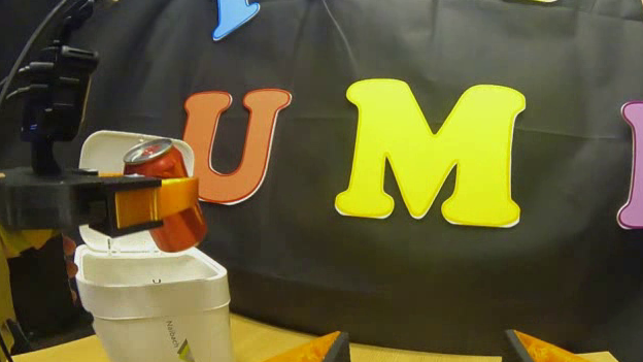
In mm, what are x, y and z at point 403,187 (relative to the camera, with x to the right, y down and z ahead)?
(162, 14, 640)

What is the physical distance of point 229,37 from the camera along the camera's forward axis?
90.2 cm

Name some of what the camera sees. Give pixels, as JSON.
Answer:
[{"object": "pop can", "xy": [177, 231]}, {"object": "open garbage bin", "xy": [156, 318]}]

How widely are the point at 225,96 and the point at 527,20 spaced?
31.25 inches

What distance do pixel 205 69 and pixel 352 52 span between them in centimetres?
47.4

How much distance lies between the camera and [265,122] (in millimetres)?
796

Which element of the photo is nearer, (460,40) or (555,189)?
(555,189)

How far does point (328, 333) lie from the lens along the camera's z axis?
0.71 m

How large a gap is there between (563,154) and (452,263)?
336 mm

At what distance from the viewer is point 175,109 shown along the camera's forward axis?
94.4 centimetres

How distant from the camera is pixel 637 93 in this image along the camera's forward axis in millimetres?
439

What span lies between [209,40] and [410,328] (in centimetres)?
107.2

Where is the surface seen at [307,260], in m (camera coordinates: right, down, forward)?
(-0.037, 0.197, 0.719)

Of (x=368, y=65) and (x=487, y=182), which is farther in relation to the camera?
(x=368, y=65)

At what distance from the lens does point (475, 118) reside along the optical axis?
59.3cm

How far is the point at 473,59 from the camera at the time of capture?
0.61 metres

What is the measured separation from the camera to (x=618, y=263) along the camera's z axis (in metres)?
0.44
